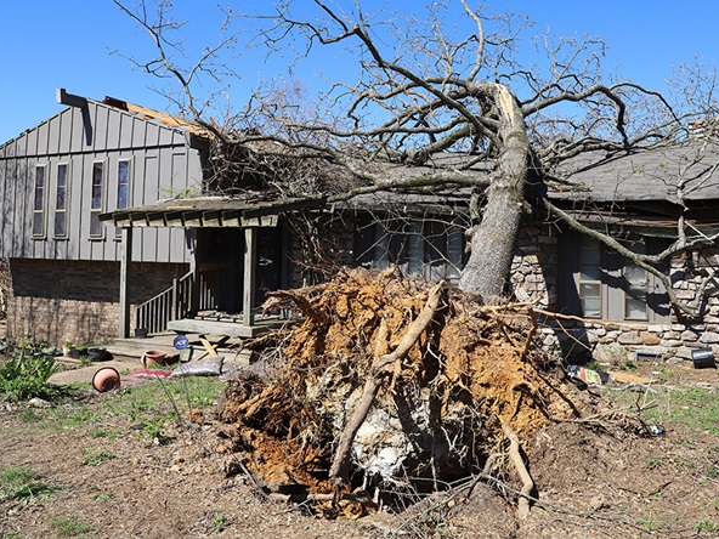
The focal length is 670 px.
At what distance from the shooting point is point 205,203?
43.1 feet

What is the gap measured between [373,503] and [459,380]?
127 cm

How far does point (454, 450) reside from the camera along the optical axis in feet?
18.7

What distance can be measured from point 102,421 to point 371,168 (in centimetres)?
762

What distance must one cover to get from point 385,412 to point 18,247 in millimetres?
14824

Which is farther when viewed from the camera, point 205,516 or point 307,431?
point 307,431

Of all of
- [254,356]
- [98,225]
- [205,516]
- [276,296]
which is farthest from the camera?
[98,225]

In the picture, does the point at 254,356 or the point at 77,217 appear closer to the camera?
the point at 254,356

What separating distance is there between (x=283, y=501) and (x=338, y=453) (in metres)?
0.58

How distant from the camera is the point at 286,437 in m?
6.39

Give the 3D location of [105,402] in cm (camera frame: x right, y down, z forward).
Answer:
(-306, 160, 811)

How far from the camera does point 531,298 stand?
1137 cm

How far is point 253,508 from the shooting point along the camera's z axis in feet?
16.6

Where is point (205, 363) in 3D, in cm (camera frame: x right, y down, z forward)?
(-235, 144, 1027)

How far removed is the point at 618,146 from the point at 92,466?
11914mm

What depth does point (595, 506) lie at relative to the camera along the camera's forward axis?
494cm

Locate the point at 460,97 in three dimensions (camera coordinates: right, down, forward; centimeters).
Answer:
(203, -344, 1327)

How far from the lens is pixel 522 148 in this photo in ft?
33.7

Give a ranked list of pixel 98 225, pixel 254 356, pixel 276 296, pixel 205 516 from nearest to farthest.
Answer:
pixel 205 516 < pixel 276 296 < pixel 254 356 < pixel 98 225

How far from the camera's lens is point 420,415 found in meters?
5.59

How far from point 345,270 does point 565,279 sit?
6.44 m

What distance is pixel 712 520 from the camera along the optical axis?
15.4 ft
